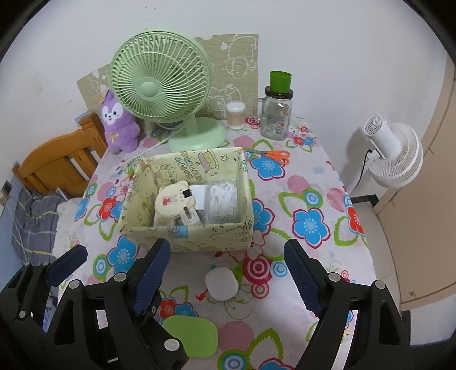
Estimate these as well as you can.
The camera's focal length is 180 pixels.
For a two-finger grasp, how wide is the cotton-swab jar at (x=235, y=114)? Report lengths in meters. About 0.05 meters.
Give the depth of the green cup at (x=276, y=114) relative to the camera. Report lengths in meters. 0.39 meters, roughly.
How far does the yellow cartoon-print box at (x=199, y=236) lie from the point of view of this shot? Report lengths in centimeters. Approximately 22 centimeters.
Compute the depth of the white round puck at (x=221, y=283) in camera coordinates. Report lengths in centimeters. The camera is 24 centimeters from the white round puck at (x=221, y=283).
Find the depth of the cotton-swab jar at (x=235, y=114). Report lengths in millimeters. About 452 millimeters.
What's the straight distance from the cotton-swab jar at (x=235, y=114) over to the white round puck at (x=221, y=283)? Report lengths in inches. They're about 16 inches apart.
